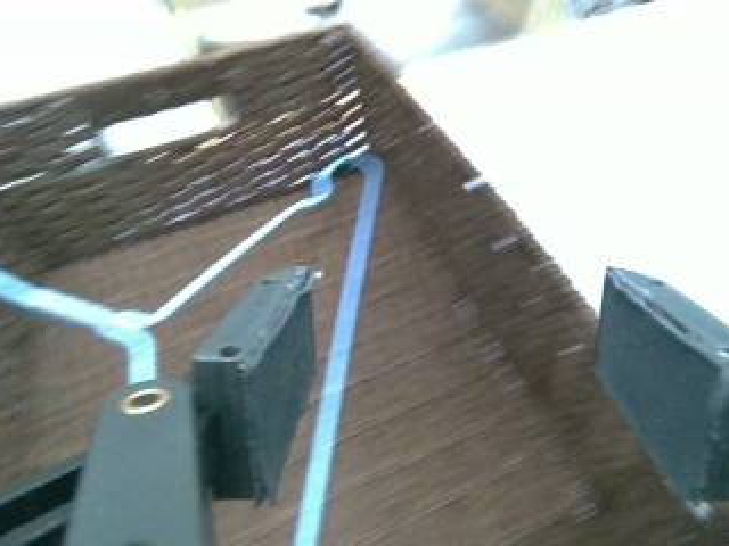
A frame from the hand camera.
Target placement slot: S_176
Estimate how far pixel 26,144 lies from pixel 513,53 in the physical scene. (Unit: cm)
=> Roughly 45.5 centimetres
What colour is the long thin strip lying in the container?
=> Light blue
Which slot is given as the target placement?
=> The target placement slot is S_176.
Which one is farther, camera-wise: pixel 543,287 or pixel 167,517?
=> Pixel 543,287
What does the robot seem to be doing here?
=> The gripper seems to be reaching into a basket, perhaps to pick up the ribbon-like strip inside.
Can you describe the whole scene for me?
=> A dark gripper with its jaws open is held over a brown, woven-looking basket with a slot in its far wall. A long, thin strip curves and bends across the inside of the basket. The area beyond the basket is very bright and mostly washed out.
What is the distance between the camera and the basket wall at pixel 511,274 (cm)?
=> Roughly 22.7 centimetres
